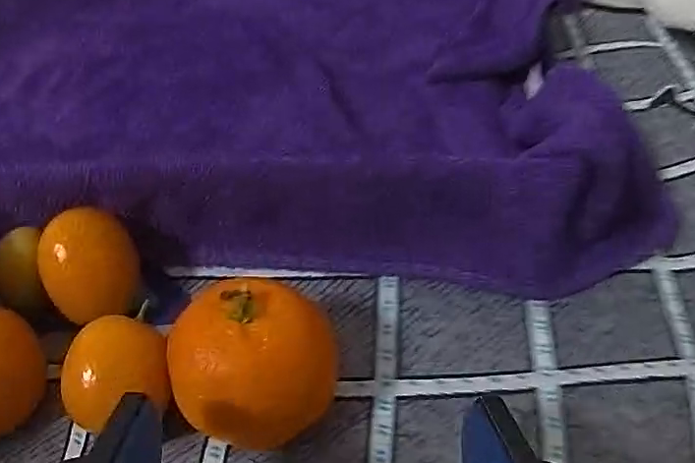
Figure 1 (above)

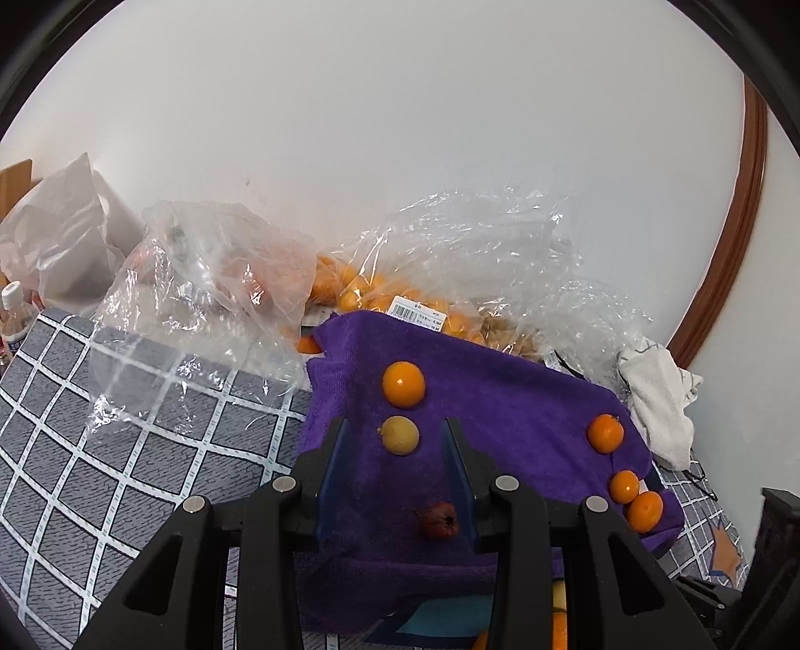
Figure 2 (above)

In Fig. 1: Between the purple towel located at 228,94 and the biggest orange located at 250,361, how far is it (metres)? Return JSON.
{"result_m": 0.145}

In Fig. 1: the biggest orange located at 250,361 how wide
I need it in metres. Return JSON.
{"result_m": 0.041}

